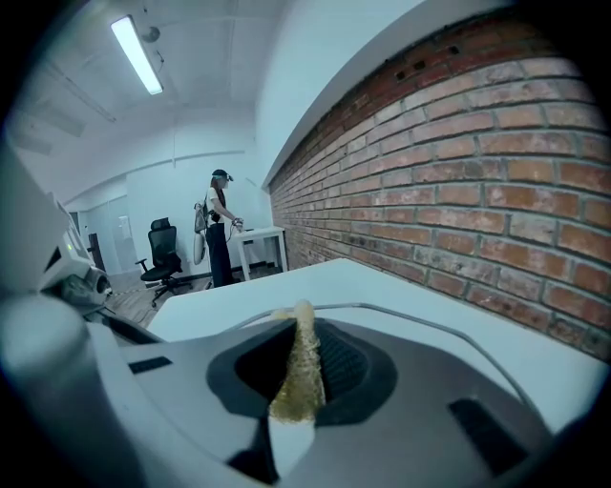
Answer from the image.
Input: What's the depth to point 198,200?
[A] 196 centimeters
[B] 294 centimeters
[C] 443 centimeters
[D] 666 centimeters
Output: [A] 196 centimeters
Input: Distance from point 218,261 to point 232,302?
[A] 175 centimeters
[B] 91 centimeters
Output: [A] 175 centimeters
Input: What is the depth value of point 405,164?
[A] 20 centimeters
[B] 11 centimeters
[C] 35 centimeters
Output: [C] 35 centimeters
